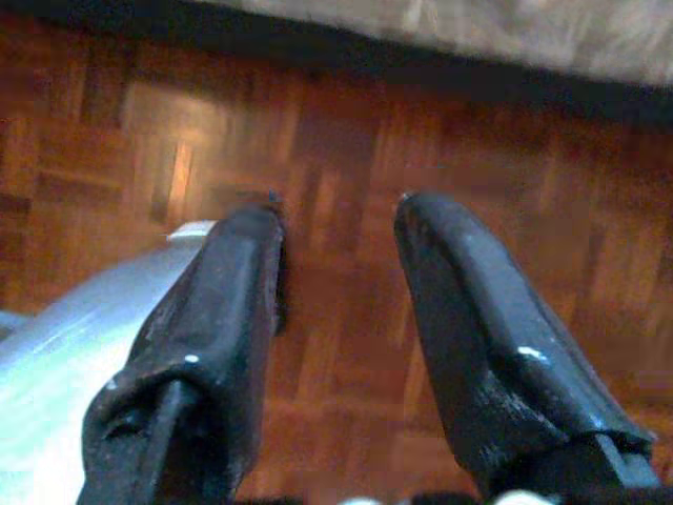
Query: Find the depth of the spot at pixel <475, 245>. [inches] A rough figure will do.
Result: 3 inches
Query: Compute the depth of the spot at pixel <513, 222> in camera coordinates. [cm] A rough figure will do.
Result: 70 centimeters
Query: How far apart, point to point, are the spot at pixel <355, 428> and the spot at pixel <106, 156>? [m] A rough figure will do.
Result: 0.60 meters
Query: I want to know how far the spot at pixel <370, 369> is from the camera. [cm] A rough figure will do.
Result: 72 centimeters
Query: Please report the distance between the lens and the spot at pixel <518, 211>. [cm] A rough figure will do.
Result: 70 centimeters
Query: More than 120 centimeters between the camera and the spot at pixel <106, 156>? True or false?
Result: false
